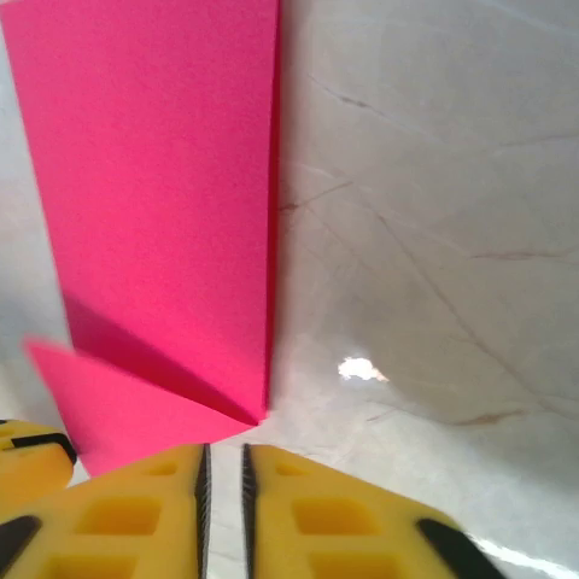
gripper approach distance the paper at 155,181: 5 centimeters
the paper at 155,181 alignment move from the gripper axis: left: 2 centimeters / up: 4 centimeters
